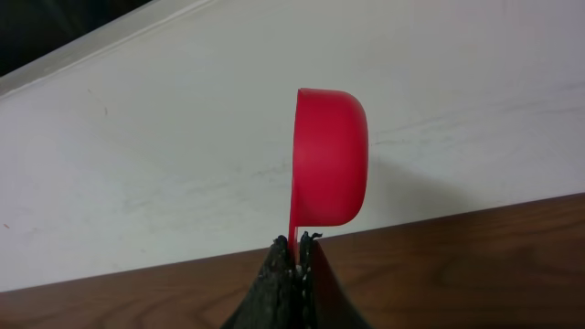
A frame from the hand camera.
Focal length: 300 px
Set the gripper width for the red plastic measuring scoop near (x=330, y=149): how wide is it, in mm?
25 mm
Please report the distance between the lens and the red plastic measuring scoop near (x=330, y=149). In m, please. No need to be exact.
0.09 m
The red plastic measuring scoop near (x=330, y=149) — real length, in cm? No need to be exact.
5 cm
